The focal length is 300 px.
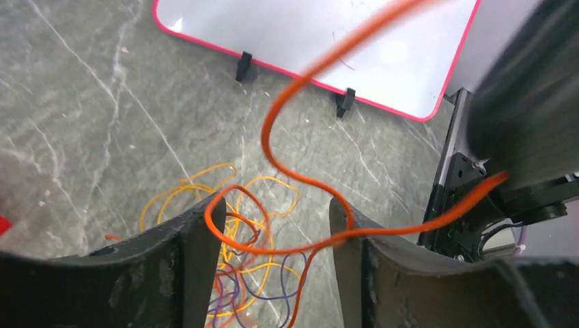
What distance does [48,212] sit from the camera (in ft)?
0.863

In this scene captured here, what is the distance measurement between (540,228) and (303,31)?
1.627 ft

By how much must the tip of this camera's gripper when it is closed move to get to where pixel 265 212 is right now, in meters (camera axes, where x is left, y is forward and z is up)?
(0.020, 0.184, -0.036)

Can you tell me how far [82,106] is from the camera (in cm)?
31.7

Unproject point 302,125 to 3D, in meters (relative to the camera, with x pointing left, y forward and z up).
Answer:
(-0.019, 0.411, 0.056)

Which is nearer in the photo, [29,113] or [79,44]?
[29,113]

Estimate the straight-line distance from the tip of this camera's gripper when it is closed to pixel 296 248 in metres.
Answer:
0.193

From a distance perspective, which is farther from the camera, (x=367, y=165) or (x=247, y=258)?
(x=367, y=165)

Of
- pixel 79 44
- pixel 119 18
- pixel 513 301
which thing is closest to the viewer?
pixel 513 301

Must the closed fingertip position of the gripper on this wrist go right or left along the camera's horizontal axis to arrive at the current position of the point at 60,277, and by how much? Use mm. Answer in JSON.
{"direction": "left", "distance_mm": 28}

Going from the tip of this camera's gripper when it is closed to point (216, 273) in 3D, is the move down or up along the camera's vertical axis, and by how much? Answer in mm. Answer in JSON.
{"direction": "down", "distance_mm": 87}

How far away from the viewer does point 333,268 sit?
33.1 cm

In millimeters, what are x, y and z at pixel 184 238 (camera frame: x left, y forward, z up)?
(32, 91, -22)

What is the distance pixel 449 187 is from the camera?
44.1cm

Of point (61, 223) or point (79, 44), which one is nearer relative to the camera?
point (61, 223)

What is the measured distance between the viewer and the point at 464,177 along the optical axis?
463 millimetres

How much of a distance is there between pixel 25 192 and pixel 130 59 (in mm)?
190

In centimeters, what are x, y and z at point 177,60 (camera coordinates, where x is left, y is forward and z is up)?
(14.7, 38.9, 14.0)

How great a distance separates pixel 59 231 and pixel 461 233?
464 mm

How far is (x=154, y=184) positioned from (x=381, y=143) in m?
0.318

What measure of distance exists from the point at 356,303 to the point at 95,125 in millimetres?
330

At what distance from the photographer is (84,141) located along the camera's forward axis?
0.990 feet

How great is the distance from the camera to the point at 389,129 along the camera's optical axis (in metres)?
0.468

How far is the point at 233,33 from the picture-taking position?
0.390 metres

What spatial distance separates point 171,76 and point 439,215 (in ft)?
1.345

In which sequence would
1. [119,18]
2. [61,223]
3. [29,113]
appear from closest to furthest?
[61,223] → [29,113] → [119,18]

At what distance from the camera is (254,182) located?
0.346 meters
